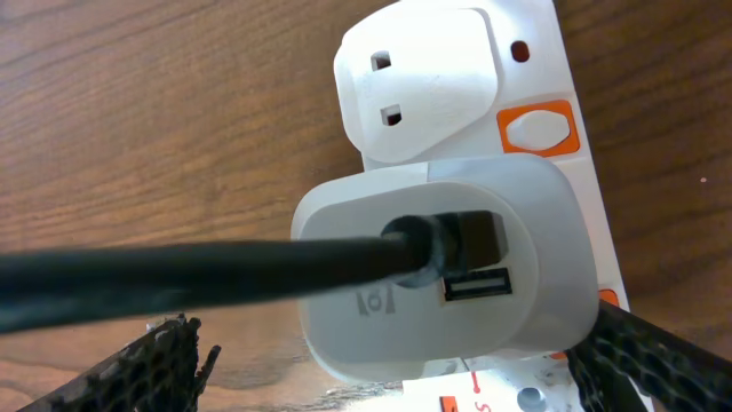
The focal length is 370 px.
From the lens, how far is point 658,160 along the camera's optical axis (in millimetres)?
114

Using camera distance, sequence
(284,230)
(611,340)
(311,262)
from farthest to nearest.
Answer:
(284,230) > (611,340) > (311,262)

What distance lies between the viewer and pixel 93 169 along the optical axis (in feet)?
0.653

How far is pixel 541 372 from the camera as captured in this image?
0.100 meters

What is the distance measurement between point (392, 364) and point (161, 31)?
0.640 feet

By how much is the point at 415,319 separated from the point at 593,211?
6.2 cm

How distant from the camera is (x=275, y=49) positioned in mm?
164

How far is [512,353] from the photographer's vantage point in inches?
2.93

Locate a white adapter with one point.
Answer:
(445, 275)

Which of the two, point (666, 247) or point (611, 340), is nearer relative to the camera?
point (611, 340)

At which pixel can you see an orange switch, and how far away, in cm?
[535,126], 10.4 cm

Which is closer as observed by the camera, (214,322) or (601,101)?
(601,101)

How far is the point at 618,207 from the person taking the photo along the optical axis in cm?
11.7

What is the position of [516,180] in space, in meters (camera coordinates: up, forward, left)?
(0.005, 0.076, -0.031)

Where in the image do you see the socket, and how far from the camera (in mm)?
(544,78), 105 mm

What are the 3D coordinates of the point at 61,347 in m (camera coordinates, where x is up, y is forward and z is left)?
(-0.079, 0.202, 0.165)

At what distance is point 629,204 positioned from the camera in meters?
0.116

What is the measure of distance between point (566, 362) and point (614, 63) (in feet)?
0.317

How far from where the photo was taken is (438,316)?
0.077m
